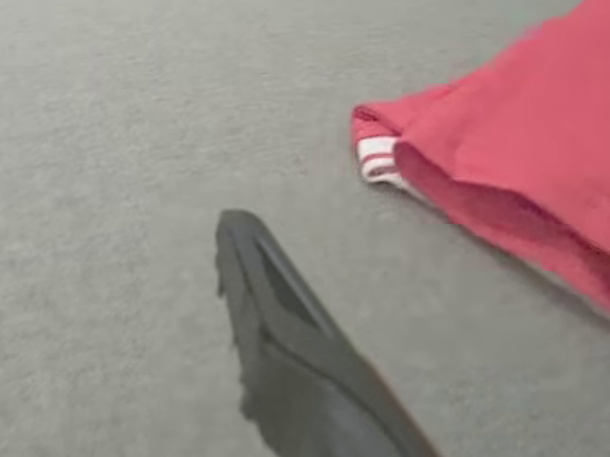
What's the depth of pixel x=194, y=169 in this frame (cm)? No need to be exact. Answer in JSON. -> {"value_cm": 27}
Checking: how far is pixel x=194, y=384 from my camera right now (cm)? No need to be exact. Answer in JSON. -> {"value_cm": 20}
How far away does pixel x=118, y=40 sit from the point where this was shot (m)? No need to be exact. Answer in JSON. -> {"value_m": 0.34}
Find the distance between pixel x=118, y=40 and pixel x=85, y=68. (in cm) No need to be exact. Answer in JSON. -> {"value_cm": 3}
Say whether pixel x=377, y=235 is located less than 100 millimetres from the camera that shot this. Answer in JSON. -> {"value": false}
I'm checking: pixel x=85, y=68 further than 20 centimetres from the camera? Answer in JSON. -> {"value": true}
